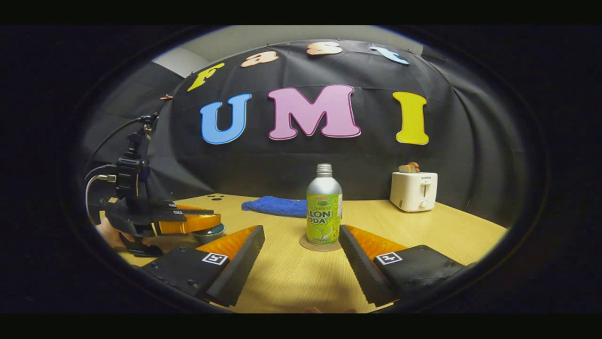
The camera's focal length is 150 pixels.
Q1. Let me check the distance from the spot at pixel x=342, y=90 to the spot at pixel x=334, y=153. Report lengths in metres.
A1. 0.305

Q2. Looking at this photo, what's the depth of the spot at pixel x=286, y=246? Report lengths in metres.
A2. 0.261

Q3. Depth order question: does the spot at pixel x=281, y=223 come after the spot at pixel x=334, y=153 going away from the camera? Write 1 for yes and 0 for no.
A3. 0

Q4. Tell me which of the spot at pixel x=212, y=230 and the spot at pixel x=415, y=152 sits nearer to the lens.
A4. spot at pixel x=212, y=230

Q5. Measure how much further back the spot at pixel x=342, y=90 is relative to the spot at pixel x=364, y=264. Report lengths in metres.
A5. 0.430

